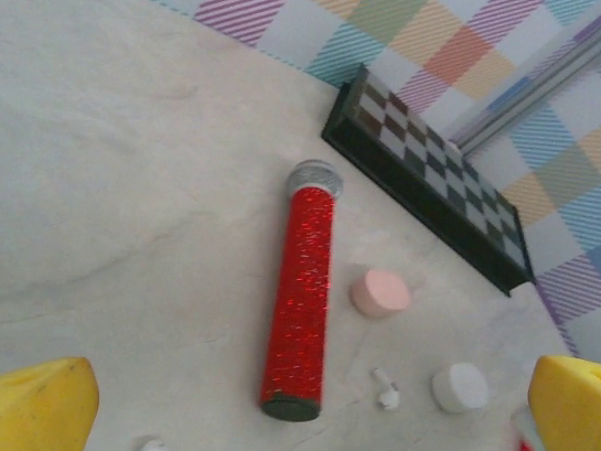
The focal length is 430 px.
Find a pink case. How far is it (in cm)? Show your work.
Position in the image: (381, 293)
Opposite edges: (367, 270), (389, 315)
Apparent size = √((389 − 367)² + (315 − 270)²) = 50 px
Physical size ≈ 4.3 cm
Depth = focal length × physical size ÷ apparent size = 430 × 4.3 ÷ 50 = 37.0 cm
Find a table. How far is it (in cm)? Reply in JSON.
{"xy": [315, 437], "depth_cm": 29.1}
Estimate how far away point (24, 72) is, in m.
0.30
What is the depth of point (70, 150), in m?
0.29
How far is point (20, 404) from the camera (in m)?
0.07
